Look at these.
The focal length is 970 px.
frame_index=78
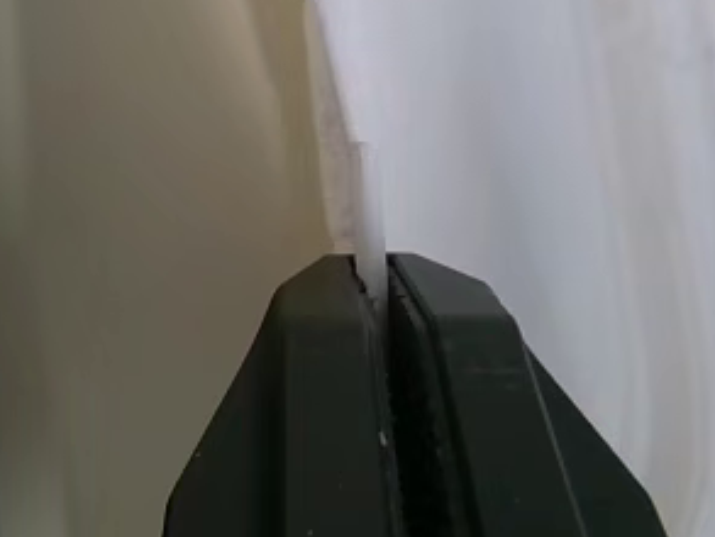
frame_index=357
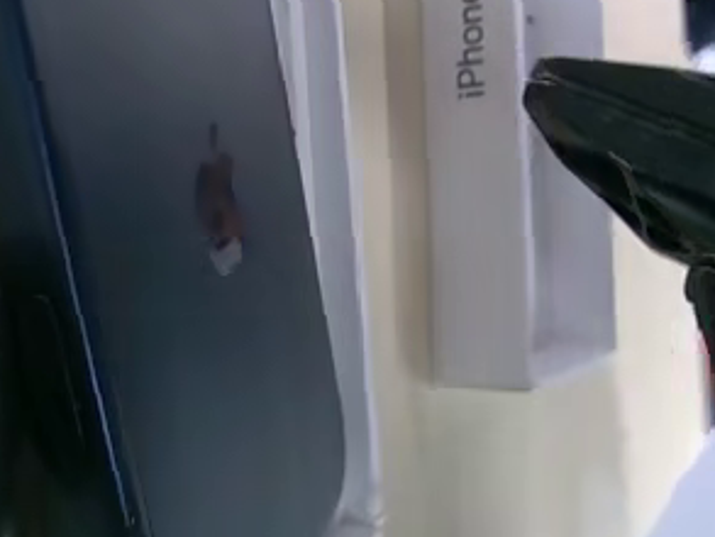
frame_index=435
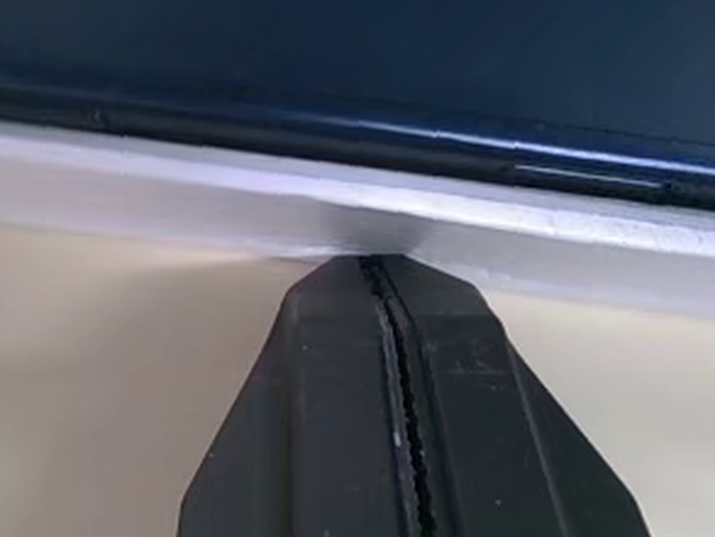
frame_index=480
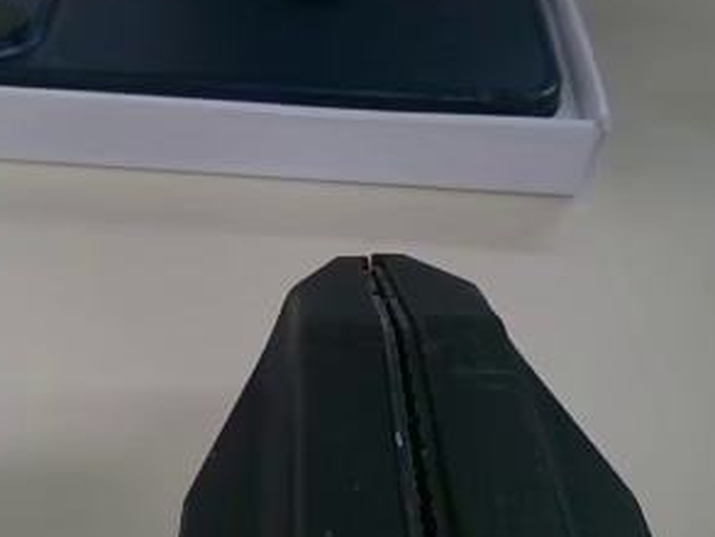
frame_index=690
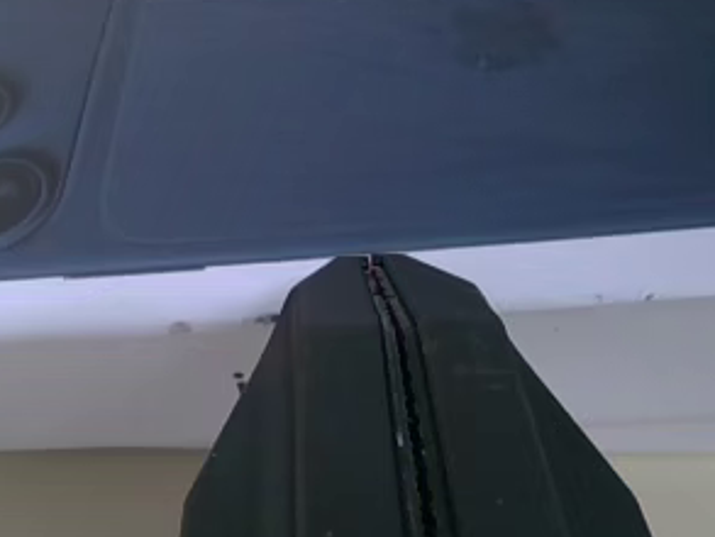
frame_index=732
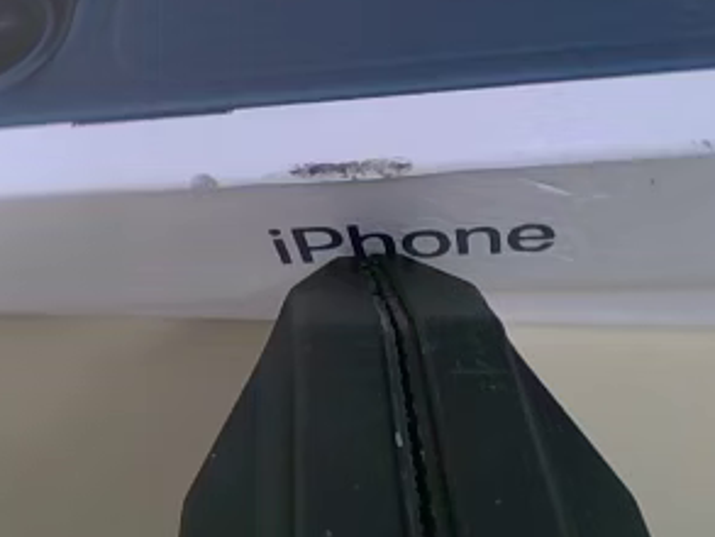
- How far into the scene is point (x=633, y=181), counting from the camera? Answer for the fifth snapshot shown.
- 10.8 cm
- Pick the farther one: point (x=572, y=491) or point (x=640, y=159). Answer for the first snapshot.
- Point (x=640, y=159)
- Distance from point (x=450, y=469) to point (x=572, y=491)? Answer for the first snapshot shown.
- 0.9 cm
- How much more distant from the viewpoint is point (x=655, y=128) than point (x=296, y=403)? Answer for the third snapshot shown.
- 2.5 cm
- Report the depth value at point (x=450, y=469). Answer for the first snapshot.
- 6.6 cm
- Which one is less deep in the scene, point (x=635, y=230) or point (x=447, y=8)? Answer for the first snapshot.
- Point (x=447, y=8)
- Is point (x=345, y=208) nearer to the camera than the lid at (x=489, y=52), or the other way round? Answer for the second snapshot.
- Point (x=345, y=208)
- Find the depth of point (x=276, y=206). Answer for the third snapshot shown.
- 9.3 cm
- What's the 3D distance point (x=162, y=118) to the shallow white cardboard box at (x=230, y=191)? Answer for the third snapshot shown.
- 1.0 cm
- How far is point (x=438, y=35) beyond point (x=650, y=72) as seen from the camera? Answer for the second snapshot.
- 10.0 cm
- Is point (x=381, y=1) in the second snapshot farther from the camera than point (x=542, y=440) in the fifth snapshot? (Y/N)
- Y
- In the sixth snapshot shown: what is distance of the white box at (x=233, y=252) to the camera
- 9.9 cm
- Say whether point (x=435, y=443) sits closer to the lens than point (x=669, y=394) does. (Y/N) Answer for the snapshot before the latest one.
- Y
